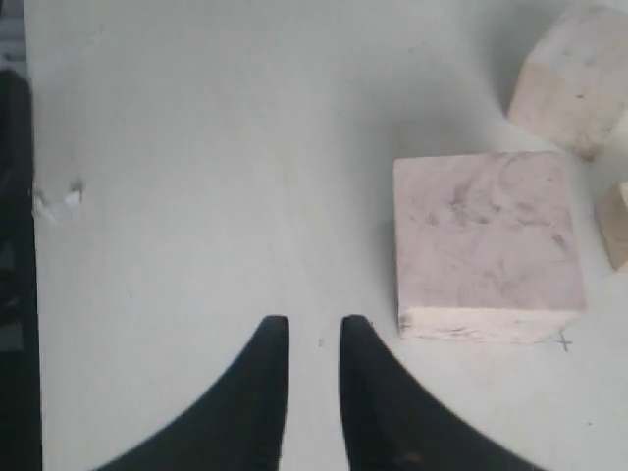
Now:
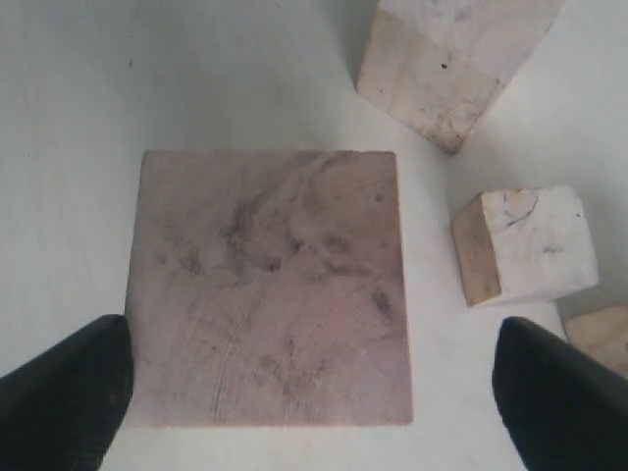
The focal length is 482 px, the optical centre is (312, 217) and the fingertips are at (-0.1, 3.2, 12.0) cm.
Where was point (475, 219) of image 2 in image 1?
[615, 202]
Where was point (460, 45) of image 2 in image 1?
[591, 82]
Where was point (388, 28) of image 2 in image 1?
[533, 75]
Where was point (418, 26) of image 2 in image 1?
[557, 72]
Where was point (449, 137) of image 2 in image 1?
[587, 147]
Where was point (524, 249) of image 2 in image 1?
out of view
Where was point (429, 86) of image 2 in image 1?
[568, 112]
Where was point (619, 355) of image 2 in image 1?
out of view
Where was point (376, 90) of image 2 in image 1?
[524, 118]
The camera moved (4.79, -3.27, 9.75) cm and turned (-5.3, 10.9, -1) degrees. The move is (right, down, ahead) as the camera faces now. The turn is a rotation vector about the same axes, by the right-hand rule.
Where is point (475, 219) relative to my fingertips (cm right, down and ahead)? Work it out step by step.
Same point in image 1: (615, 202)
Lens distortion: small
Without the rotation = (615, 202) rotated by (5.3, -10.9, 1) degrees = (501, 165)
Parallax in y = 165 − 219 = -54 px
Pixels from centre = 165 − 217 = -52 px
Depth = (focal length × move down − pixels from centre × move ahead) ÷ parallax = (482 × (-3.27) − (-52) × 9.75) ÷ (-54) = (-1576.14 − (-507)) ÷ (-54) = -1069.14 ÷ (-54) = 19.8 cm
Right of the camera = (x − centre x) × depth ÷ focal length = (475 − 312) × 19.8 ÷ 482 = 6.7 cm
Down from the camera = (y − centre y) × depth ÷ focal length = (219 − 217) × 19.8 ÷ 482 = 0.1 cm
From the fingertips = (right, down, depth) − fingertips = (6.7, 0.1, 19.8) − (-0.1, 3.2, 12.0) = (6.8, -3.1, 7.8) cm
Is that point where the fingertips would close? no
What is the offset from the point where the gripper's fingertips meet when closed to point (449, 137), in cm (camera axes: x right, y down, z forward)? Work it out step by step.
Same point in image 1: (587, 147)
Lens distortion: small, but there's too little parallax to triangulate reliably
Estimated depth ≈ 23.1 cm
Right of the camera = (x − centre x) × depth ÷ focal length = (449 − 312) × 23.1 ÷ 482 = 6.6 cm
Down from the camera = (y − centre y) × depth ÷ focal length = (137 − 217) × 23.1 ÷ 482 = -3.8 cm
From the fingertips = (right, down, depth) − fingertips = (6.6, -3.8, 23.1) − (-0.1, 3.2, 12.0) = (6.7, -7.0, 11.1) cm
Is that point where the fingertips would close? no
